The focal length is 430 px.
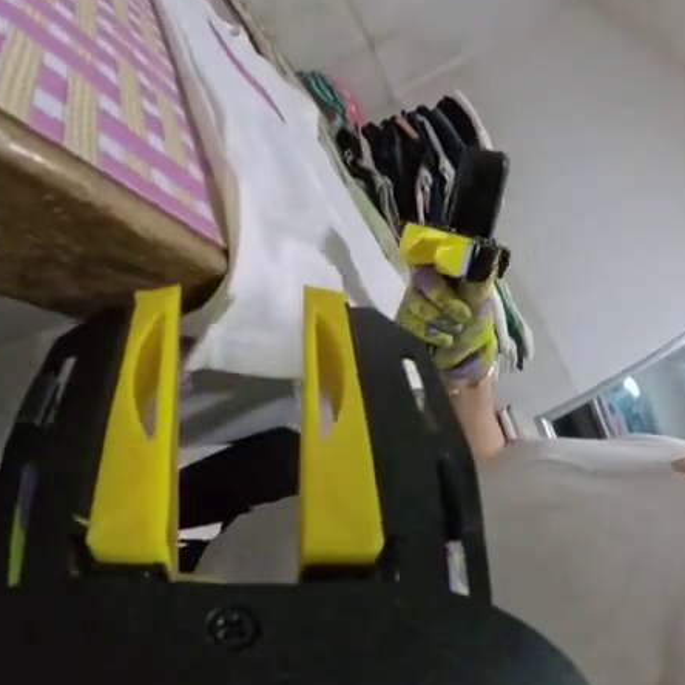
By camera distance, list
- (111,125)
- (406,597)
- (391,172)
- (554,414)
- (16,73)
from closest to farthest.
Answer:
(406,597) < (16,73) < (111,125) < (391,172) < (554,414)

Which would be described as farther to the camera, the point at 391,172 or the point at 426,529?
the point at 391,172

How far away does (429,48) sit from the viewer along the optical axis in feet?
7.115

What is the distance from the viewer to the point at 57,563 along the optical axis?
0.054 metres

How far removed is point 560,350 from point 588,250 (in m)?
0.510

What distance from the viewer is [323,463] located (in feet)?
0.257

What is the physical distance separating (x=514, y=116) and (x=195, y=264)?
2559 millimetres

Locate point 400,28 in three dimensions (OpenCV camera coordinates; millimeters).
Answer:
(387, -1667, 1987)

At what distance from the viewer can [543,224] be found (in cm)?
207.4

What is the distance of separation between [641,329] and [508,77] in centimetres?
154.6

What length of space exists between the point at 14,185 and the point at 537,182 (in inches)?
95.42

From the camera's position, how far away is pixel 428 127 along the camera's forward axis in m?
1.200

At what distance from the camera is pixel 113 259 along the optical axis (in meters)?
0.127

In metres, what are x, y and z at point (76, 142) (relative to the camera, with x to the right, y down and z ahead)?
(-0.073, -0.055, 0.098)

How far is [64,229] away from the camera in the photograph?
10.5cm

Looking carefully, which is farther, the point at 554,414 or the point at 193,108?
the point at 554,414

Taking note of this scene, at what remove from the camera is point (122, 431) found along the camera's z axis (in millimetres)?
74

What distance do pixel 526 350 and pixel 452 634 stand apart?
5.171 feet

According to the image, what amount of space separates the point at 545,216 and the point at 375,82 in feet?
4.065

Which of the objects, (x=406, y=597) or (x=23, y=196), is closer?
(x=406, y=597)

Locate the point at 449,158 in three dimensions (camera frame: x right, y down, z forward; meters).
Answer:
(0.324, -0.517, 1.179)

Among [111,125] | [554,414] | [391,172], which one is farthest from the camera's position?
[554,414]

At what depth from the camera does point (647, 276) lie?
74.48 inches
